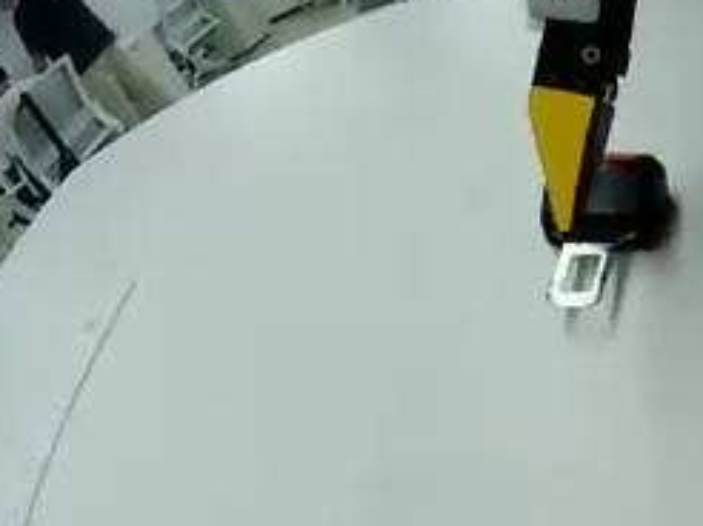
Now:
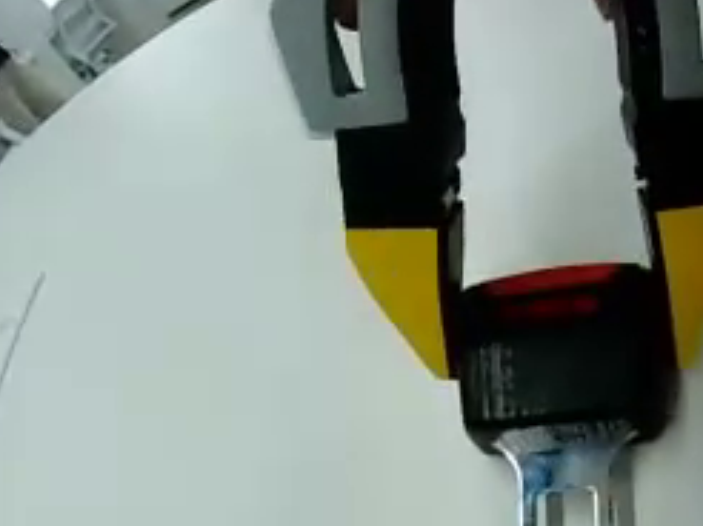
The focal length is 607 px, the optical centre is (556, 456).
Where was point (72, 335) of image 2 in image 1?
[155, 340]
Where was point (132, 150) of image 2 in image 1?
[224, 171]
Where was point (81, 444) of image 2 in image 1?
[154, 440]
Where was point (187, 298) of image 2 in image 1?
[262, 330]
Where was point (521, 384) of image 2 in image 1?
moved
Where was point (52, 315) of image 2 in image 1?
[138, 317]
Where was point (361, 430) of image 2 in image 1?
[393, 473]
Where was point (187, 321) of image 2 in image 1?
[260, 351]
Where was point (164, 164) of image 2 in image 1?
[252, 194]
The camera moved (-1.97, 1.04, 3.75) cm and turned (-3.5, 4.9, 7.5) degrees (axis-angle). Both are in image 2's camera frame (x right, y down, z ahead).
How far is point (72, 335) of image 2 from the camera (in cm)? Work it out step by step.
Same point in image 1: (155, 340)
Lens distortion: too large to triangulate
Estimated depth ~ 24.2 cm
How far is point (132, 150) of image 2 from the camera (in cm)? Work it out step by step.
Same point in image 1: (224, 171)
Lens distortion: too large to triangulate
Estimated depth ~ 31.8 cm
